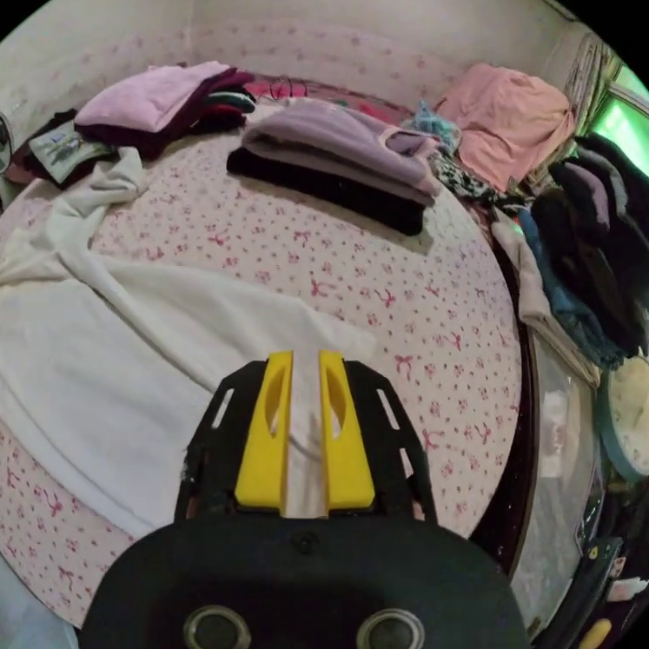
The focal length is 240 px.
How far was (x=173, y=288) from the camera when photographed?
0.231m

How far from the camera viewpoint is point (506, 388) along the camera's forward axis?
0.282m

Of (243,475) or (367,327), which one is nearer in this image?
(243,475)

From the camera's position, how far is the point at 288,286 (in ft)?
0.888

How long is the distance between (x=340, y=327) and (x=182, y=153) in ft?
1.600

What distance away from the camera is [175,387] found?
182 millimetres

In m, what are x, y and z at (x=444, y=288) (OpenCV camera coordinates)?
(0.176, -0.056, 0.336)

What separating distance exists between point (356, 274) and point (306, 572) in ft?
0.971

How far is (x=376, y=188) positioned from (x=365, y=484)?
1.236 feet

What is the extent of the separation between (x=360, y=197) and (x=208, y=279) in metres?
0.253

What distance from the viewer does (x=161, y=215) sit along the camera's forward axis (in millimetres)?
286

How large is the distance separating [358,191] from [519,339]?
35.0 cm

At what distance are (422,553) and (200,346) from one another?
224 millimetres

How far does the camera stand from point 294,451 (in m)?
0.185

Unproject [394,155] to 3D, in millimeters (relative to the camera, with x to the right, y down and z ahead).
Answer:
(104, -247, 305)

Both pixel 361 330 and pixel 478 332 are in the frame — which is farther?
pixel 478 332

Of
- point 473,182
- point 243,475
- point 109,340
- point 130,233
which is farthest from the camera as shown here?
point 473,182

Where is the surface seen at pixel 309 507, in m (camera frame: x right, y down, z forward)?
(-0.009, 0.148, 0.162)

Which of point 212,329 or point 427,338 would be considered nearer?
point 212,329

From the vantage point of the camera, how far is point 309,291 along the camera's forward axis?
274 mm

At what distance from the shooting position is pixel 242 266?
0.271 meters

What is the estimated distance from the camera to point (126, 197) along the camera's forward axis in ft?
0.914

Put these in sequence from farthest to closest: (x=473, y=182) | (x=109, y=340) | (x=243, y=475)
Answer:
(x=473, y=182) > (x=109, y=340) > (x=243, y=475)
